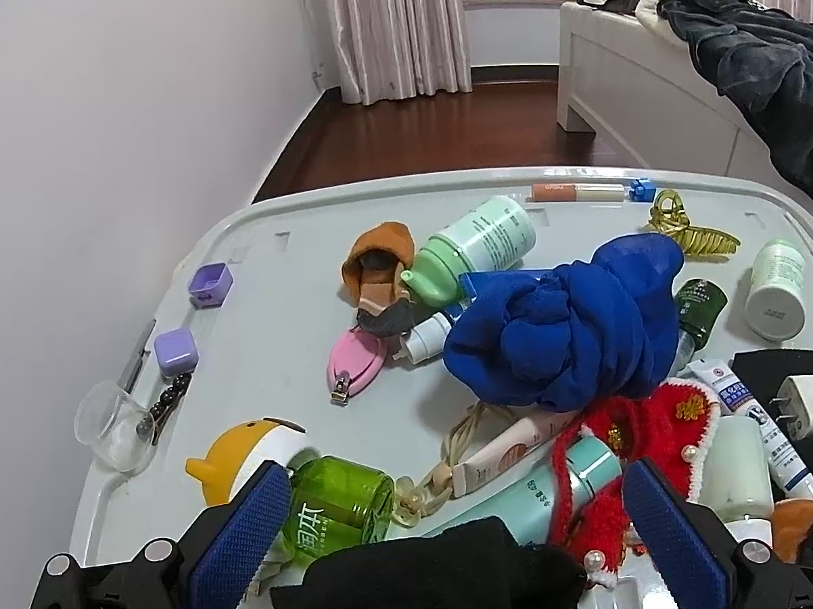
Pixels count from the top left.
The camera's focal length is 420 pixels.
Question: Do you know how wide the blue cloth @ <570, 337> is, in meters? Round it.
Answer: 0.06 m

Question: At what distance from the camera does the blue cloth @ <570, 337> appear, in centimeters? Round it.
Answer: 17 cm

